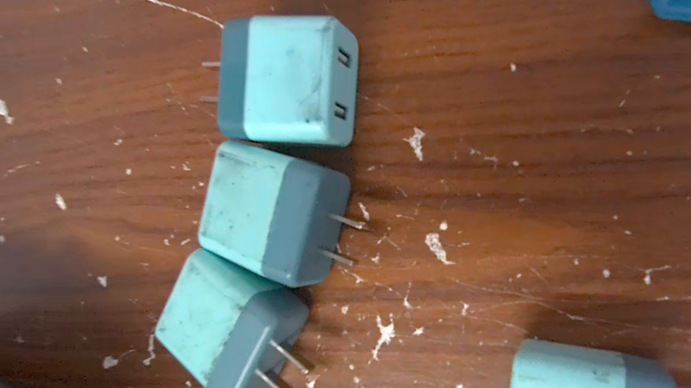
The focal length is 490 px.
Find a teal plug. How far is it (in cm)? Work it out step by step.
Pixel: (287, 88)
Opposite edges: (220, 75), (356, 83)
Apparent size = √((356 - 220)² + (83 - 75)²) = 136 px
True size ≈ 5.0 cm
Depth = focal length × true size / apparent size = 490 × 5.0 / 136 = 18.0 cm
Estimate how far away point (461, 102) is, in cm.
18.1
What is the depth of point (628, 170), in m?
0.164
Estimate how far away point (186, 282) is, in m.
0.188
